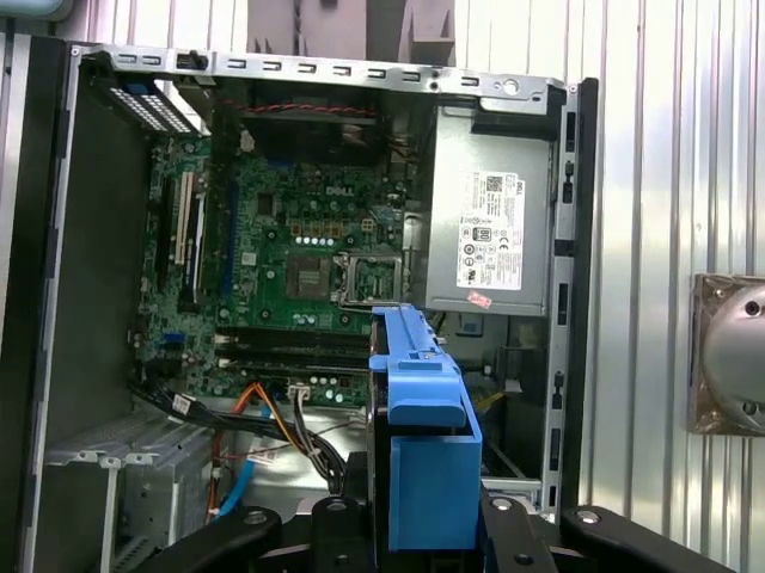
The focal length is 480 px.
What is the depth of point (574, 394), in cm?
29.4
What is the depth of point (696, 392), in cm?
46.5
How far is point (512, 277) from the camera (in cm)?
31.0
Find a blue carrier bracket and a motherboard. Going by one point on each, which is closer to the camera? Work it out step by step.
Blue carrier bracket: at (423, 375), depth ~ 11.1 cm
Motherboard: at (271, 257), depth ~ 44.9 cm
Compare the depths: 11.1 < 44.9
Closer to the camera: blue carrier bracket
